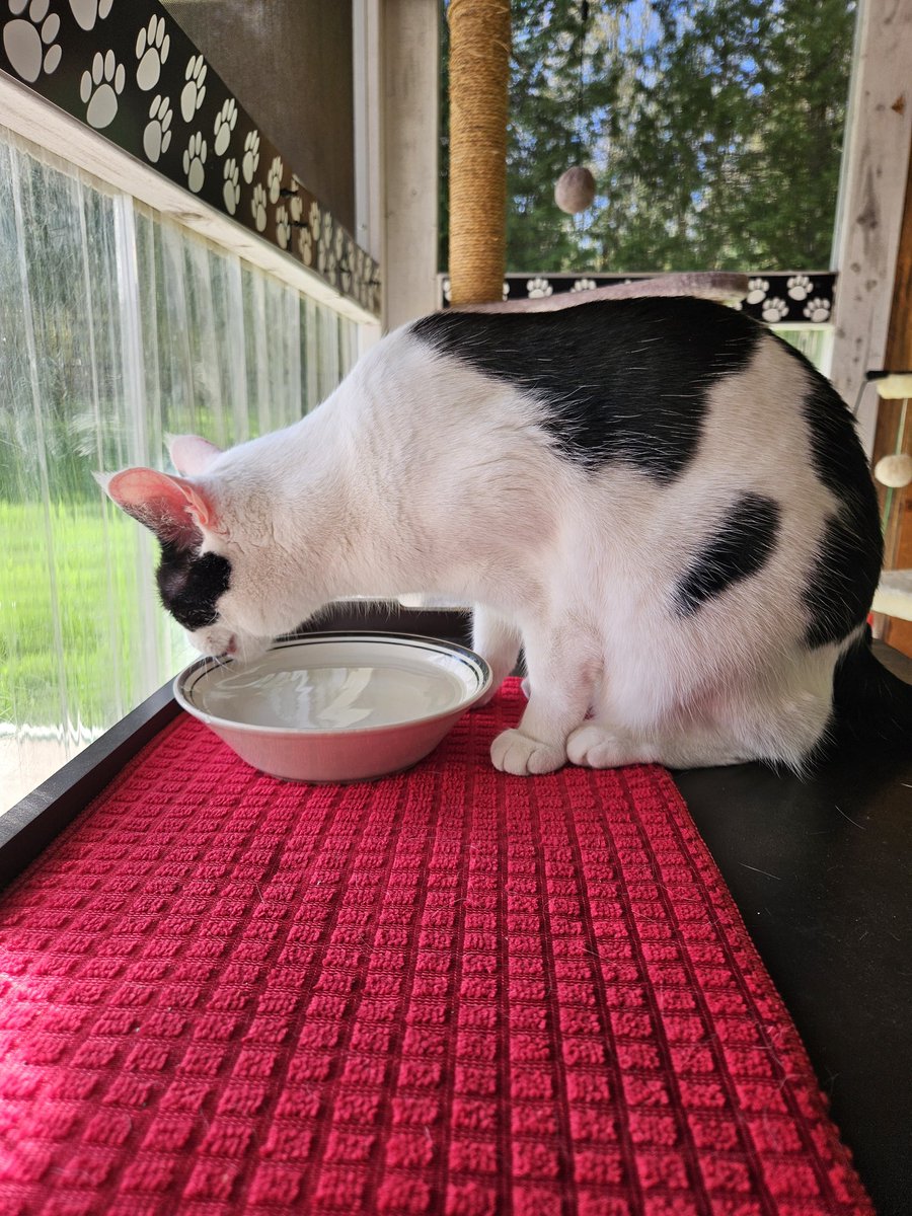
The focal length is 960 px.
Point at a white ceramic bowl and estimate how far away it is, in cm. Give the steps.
Location: (336, 701)
Edges: (188, 711), (487, 687)
Apparent span = √((487 - 188)² + (711 - 687)²) = 300 px
Physical span ≈ 16.3 cm
Distance from the camera = focal length × physical span / apparent span = 960 × 16.3 / 300 = 52.2 cm
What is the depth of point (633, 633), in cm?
49.3
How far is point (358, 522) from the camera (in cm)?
51.3
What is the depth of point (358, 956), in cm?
34.5
